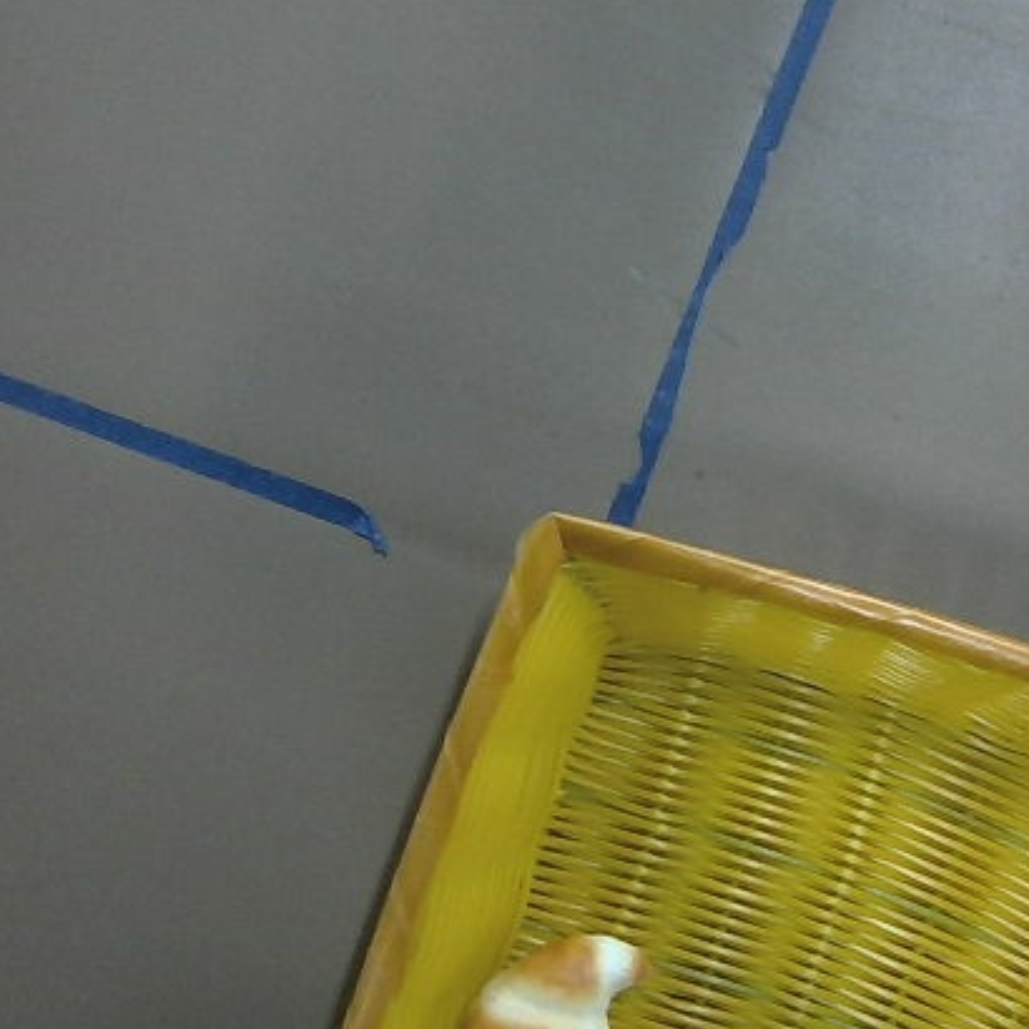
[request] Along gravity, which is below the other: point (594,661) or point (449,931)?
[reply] point (594,661)
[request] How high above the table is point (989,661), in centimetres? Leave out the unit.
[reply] 6.8
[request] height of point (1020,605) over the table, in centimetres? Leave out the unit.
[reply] 0.0
